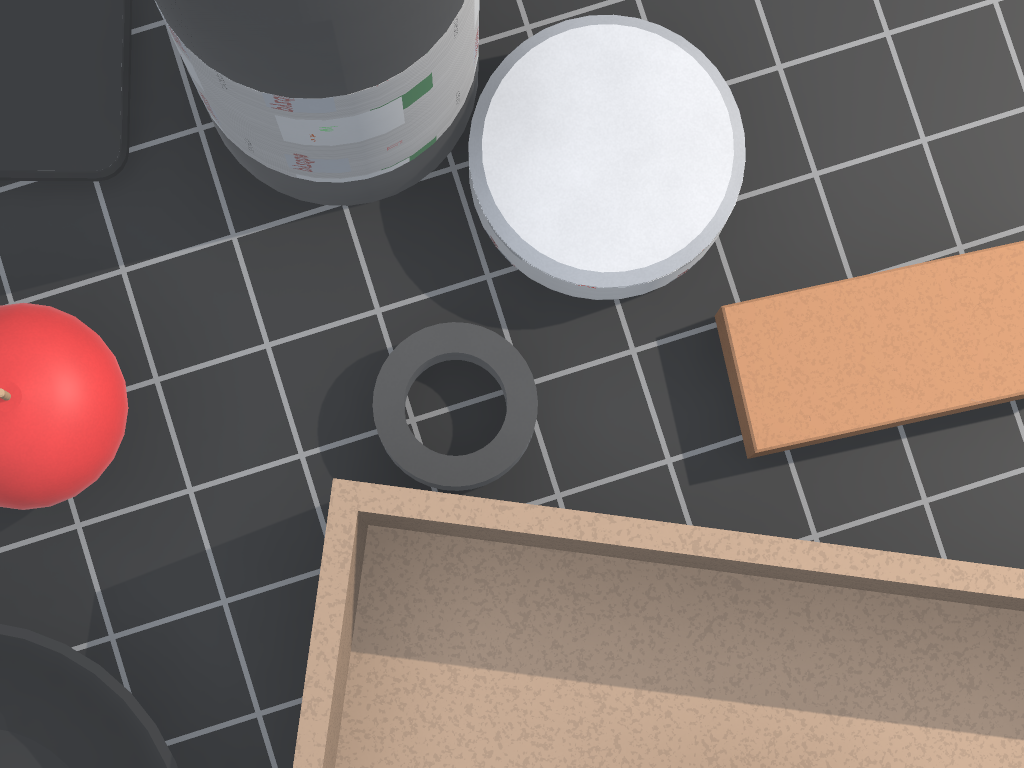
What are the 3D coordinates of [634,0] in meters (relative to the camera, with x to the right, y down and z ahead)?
(0.039, -0.123, 0.831)

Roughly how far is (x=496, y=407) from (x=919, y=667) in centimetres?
15.5

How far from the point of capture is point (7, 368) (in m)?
0.76

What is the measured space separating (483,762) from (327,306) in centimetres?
15.1

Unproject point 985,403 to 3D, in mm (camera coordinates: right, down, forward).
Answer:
(146, 6, 799)

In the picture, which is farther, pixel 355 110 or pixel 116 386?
pixel 116 386

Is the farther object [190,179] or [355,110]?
[190,179]

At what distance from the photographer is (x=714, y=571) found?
2.651ft

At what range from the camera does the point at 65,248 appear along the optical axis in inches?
32.25

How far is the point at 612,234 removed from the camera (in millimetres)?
787

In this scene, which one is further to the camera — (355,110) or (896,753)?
(896,753)

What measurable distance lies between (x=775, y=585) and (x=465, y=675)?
0.10 m

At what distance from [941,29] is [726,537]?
0.20 m

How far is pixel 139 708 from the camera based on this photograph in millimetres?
768

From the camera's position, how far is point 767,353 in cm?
79.4

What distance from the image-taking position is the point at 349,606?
75.9 cm

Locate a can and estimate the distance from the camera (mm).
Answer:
[605,156], 789 mm

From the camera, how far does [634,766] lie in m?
0.80
